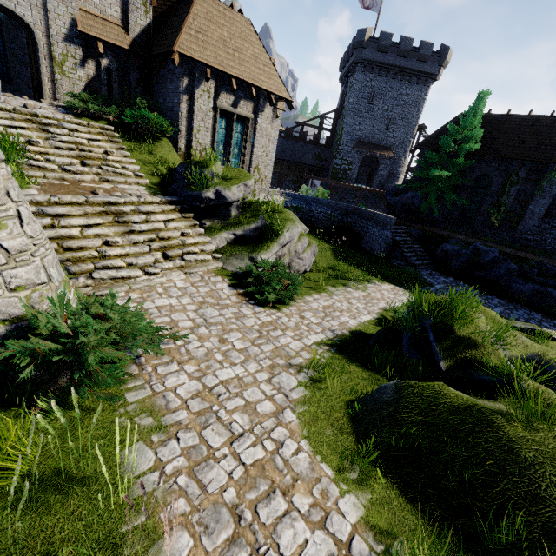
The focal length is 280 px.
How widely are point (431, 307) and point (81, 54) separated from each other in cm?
1658

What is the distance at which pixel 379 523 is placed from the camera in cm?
342

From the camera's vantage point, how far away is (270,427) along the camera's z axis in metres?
4.30

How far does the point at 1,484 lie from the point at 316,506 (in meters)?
3.40

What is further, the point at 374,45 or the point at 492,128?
the point at 374,45

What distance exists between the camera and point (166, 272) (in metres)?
7.89

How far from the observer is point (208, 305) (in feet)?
24.2

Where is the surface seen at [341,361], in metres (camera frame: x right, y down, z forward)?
(1.48, 1.95, 6.46)

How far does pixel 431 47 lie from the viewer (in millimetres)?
33000

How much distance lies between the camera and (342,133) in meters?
37.6

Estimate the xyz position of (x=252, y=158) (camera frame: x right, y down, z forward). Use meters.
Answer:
(-1.50, -6.98, 16.23)

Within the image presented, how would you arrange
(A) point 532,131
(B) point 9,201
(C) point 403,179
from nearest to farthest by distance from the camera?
(B) point 9,201, (A) point 532,131, (C) point 403,179

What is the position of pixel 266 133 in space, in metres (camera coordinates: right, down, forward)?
(-0.68, -8.41, 16.17)

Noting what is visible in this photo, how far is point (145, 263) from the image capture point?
298 inches

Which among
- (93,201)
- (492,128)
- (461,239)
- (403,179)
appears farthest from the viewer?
(403,179)

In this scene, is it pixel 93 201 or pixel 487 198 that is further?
pixel 487 198

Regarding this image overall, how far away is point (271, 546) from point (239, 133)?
16647mm

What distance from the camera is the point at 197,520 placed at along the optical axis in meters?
2.99

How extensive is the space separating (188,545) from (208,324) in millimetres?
4174

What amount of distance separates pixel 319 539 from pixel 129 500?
2.08m

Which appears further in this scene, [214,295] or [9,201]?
[214,295]

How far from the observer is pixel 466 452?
3.89 meters

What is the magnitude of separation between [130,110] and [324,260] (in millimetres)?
11524
